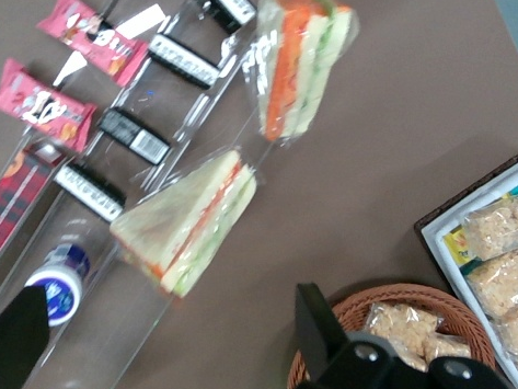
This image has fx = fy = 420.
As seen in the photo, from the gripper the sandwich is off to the left.
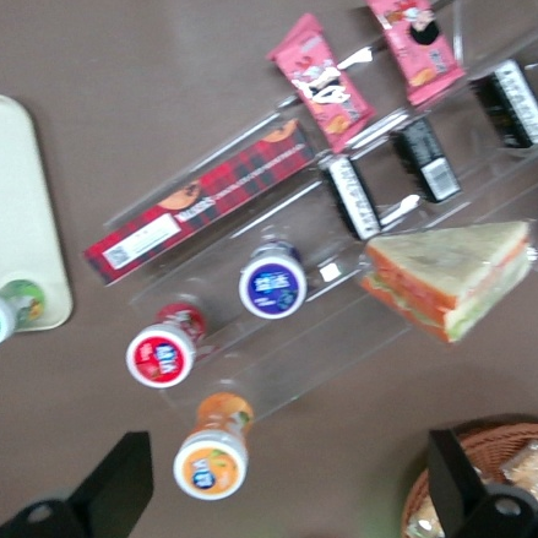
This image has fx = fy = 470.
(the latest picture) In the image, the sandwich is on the right.
